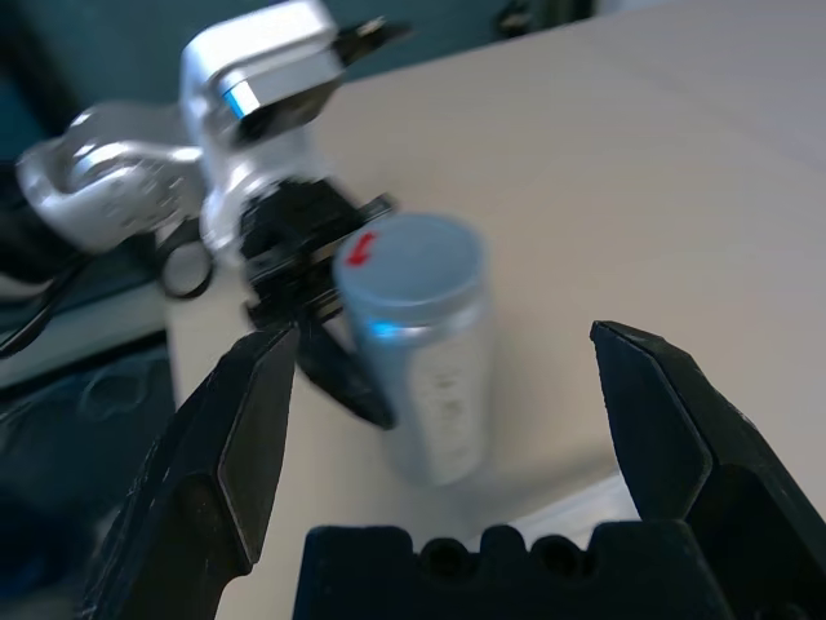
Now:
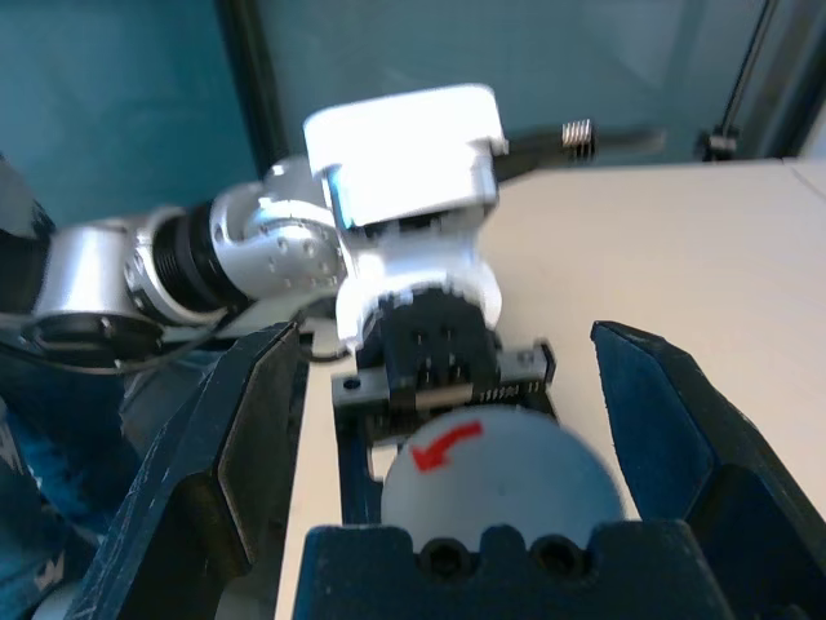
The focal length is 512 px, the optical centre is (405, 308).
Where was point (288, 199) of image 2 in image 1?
[109, 142]
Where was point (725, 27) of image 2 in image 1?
out of view
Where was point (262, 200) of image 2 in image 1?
[78, 149]
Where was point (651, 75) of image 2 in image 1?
out of view
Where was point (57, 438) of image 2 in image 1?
out of view
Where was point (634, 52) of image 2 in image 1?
out of view
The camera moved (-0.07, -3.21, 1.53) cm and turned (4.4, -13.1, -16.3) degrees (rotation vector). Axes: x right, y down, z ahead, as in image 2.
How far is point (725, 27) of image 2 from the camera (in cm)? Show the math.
Match in image 1: out of view, so can't triangulate
Estimated depth ≈ 122.6 cm
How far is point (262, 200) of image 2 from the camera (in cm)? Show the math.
Match in image 1: (78, 149)
Lens distortion: small
Without the rotation = (78, 149) rotated by (-4.4, 13.1, 16.3) degrees = (272, 145)
Disparity in y = 145 - 200 = -55 px
Pixels from centre = 145 - 308 = -163 px
Depth = (focal length * move down - pixels from centre * move ahead) / disparity = (512 * (-3.21) - (-163) * 1.53) / (-55) = (-1643.52 - (-249.39)) / (-55) = -1394.13 / (-55) = 25.3 cm
